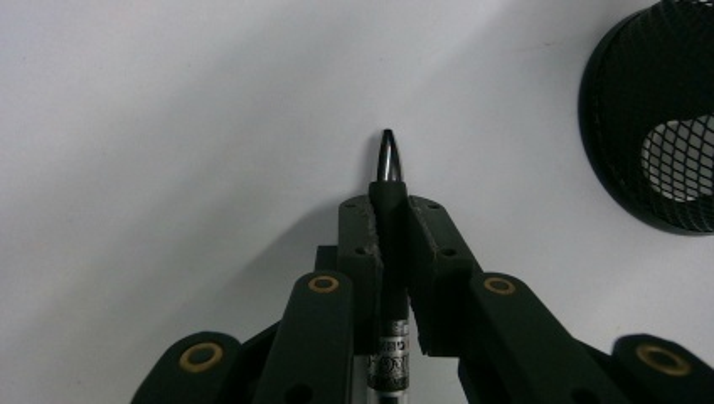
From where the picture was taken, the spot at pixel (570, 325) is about 12cm away.
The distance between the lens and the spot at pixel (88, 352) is 10cm.
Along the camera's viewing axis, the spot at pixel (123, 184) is 10cm out.
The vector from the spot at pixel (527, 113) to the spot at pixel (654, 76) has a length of 4cm.
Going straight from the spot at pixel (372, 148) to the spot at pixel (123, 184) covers 7cm.
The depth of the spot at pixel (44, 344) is 10cm.
